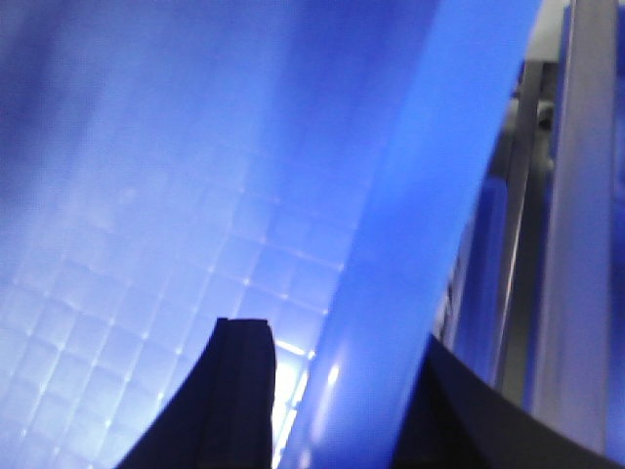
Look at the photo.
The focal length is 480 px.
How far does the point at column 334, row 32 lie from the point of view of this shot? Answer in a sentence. The camera is 28.1 centimetres from the point at column 334, row 32.
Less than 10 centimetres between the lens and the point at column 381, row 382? yep
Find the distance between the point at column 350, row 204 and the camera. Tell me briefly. Approximately 26.6 centimetres.
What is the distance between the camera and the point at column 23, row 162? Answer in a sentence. That's 28.5 centimetres.
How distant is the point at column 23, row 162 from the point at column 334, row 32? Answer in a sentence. They're about 19.7 centimetres apart.
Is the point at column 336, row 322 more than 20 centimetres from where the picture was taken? nope
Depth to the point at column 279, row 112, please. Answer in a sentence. That's 24.8 centimetres.
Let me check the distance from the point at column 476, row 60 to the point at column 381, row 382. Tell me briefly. Approximately 6.4 centimetres.
